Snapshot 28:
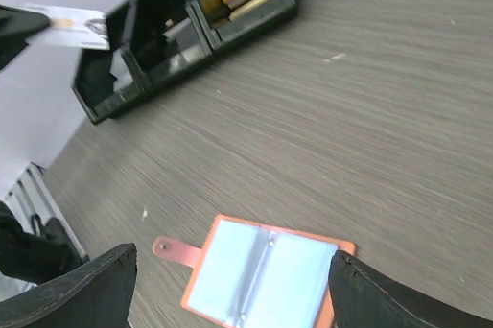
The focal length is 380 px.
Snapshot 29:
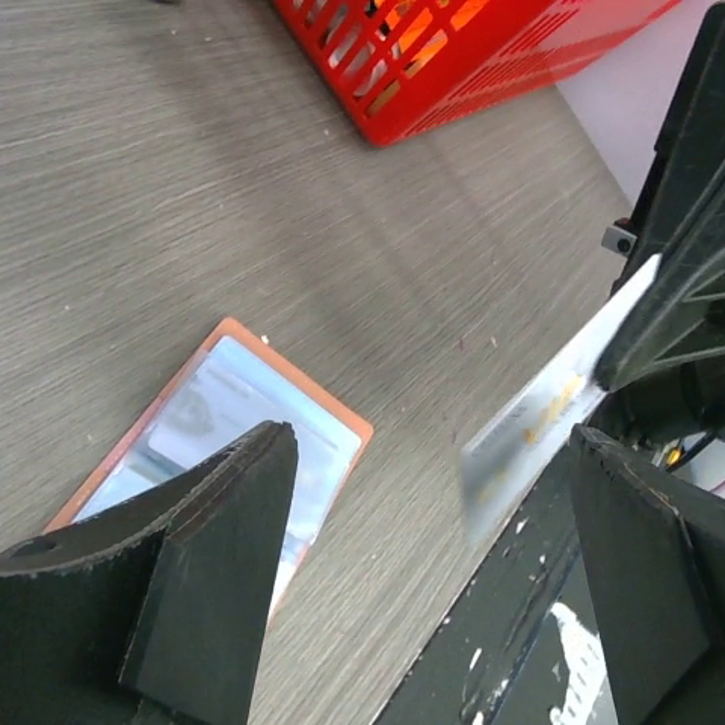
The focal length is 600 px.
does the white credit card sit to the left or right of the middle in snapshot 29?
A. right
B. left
A
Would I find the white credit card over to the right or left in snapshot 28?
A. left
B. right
A
